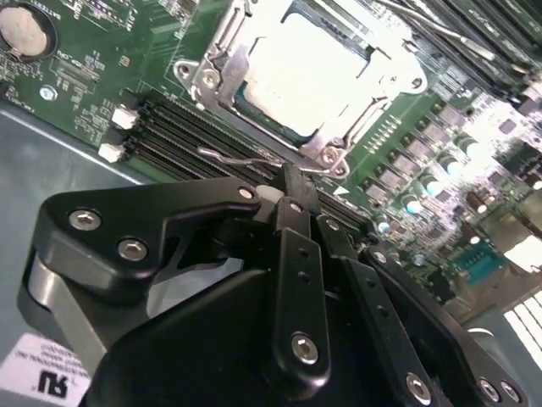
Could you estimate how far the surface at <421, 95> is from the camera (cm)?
approx. 16.1 centimetres
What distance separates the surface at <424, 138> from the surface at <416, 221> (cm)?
approx. 5.4 centimetres
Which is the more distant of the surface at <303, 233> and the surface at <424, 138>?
the surface at <424, 138>
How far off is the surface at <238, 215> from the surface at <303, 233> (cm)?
approx. 2.2 centimetres
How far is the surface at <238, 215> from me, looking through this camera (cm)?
approx. 10.7 centimetres
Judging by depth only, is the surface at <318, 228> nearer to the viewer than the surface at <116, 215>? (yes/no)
no
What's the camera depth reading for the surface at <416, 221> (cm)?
approx. 20.2 centimetres
